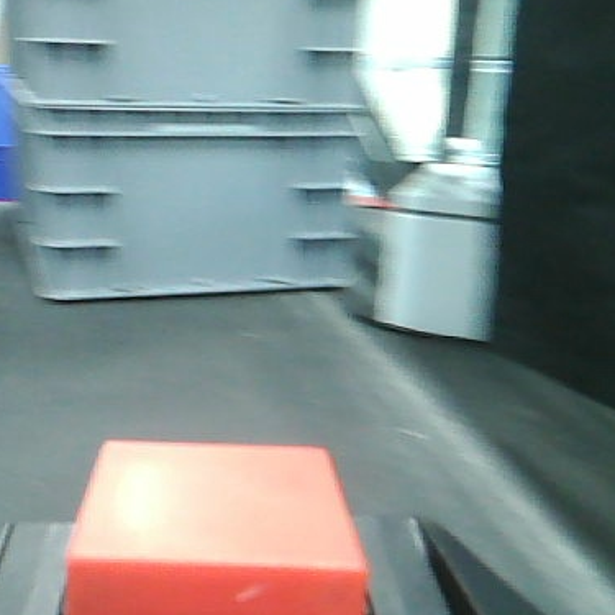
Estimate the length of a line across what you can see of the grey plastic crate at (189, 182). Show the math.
True size ≈ 21.4 cm
Opposite edges: (189, 110), (189, 292)
Size in the image = 292 - 110 = 182 px
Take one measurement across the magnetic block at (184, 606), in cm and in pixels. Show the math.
True size ≈ 3.3 cm
Opposite edges: (64, 606), (366, 606)
Size in the image = 366 - 64 = 302 px
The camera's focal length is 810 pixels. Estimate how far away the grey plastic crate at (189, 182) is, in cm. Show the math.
Distance from the camera = focal length · true size / size in the image = 810 · 21.4 / 182 = 95.2 cm
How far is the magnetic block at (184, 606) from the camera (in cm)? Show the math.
Distance from the camera = focal length · true size / size in the image = 810 · 3.3 / 302 = 8.9 cm
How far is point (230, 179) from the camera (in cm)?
95.3
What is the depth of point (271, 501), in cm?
9.8
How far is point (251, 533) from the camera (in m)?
0.091
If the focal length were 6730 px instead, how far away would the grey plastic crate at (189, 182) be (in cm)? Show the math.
Distance from the camera = focal length · true size / size in the image = 6730 · 21.4 / 182 = 791.3 cm
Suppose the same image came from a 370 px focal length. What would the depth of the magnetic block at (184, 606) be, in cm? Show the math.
Distance from the camera = focal length · true size / size in the image = 370 · 3.3 / 302 = 4.0 cm
